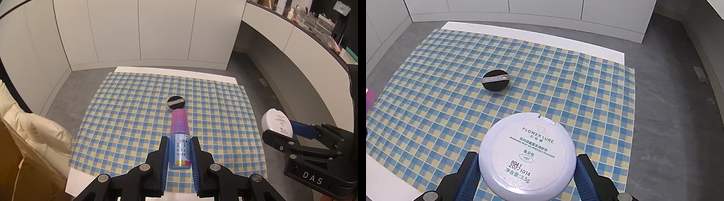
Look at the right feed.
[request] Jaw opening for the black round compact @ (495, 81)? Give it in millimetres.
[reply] 56
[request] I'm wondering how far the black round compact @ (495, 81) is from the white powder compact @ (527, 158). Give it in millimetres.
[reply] 307
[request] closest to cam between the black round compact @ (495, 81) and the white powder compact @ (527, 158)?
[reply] white powder compact
